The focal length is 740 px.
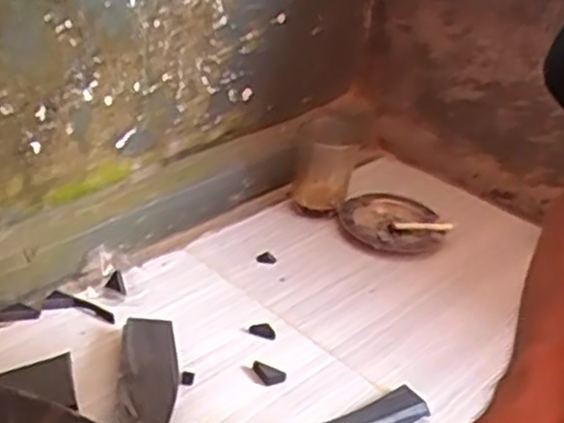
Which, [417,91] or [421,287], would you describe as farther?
[417,91]

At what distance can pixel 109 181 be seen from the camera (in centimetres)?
75.3

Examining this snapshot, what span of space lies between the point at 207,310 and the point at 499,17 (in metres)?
0.461

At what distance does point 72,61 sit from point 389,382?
1.301ft

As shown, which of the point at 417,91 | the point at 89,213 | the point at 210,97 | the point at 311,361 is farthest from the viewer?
the point at 417,91

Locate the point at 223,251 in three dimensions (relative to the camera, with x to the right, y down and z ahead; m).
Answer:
(-0.062, 0.043, 0.778)

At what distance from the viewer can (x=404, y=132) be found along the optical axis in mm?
1004

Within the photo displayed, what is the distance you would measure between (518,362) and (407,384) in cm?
32.0

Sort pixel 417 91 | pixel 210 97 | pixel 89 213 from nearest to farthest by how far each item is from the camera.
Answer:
pixel 89 213 → pixel 210 97 → pixel 417 91

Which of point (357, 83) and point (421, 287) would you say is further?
point (357, 83)

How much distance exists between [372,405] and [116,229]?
30.1 cm

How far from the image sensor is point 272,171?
87.7 cm

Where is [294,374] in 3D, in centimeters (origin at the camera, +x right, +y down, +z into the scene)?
(1.1, 13.9, 63.2)

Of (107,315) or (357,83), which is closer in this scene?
(107,315)

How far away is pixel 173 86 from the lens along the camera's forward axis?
2.514 feet

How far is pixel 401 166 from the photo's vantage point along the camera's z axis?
984 mm

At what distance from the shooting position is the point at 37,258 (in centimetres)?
66.6

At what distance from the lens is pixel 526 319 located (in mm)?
348

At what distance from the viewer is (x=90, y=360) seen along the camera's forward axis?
606 millimetres

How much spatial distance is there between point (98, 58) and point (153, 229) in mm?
183

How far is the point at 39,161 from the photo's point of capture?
0.680 m

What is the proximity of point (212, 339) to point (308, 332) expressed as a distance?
90 mm

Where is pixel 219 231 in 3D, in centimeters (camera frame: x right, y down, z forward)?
(-6.8, 2.2, 80.5)
